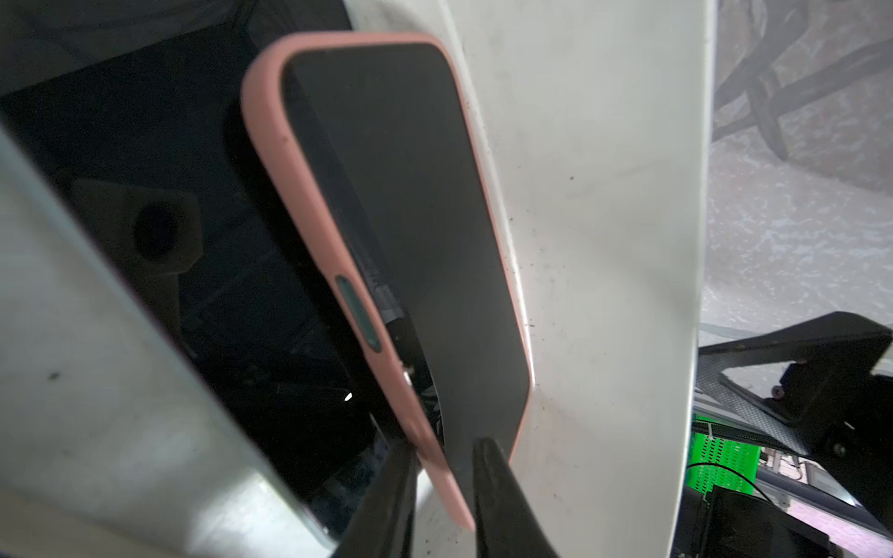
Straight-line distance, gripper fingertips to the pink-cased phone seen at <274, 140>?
0.089 m

